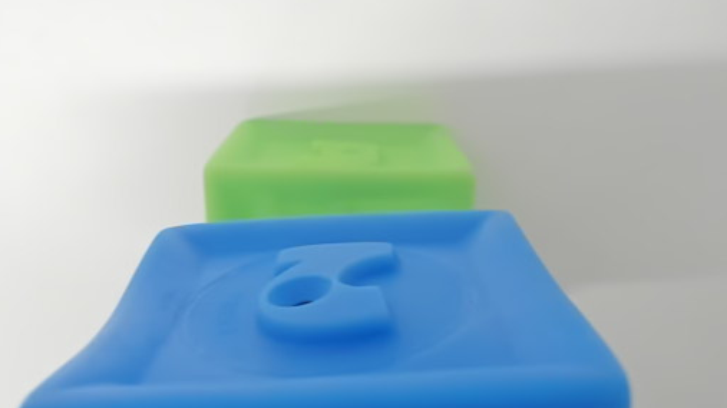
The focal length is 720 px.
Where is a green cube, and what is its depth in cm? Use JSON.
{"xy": [339, 171], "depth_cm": 14.2}
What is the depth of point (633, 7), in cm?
18.1
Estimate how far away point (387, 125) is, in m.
0.188
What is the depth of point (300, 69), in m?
0.185
